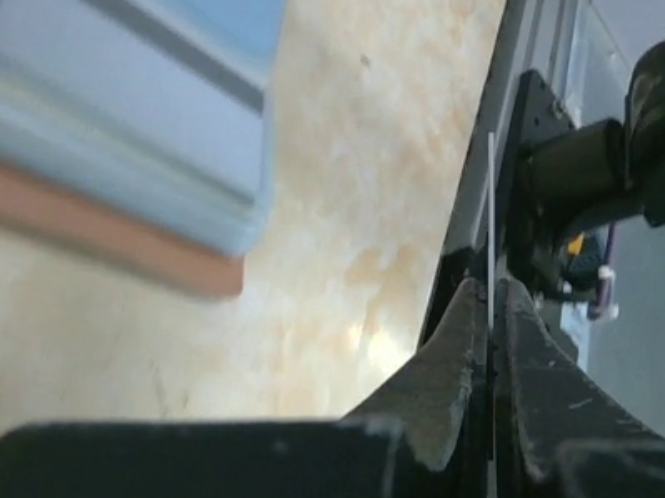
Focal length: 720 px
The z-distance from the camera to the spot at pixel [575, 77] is 22.1 inches.
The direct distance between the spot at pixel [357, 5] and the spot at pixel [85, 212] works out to 7.7 inches.
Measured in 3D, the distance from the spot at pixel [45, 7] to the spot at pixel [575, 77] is 17.7 inches.
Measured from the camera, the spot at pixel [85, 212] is 8.6 inches away.
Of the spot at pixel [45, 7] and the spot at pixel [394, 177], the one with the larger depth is the spot at pixel [394, 177].
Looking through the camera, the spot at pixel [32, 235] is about 8.4 inches away.
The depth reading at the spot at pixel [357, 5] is 14.1 inches.
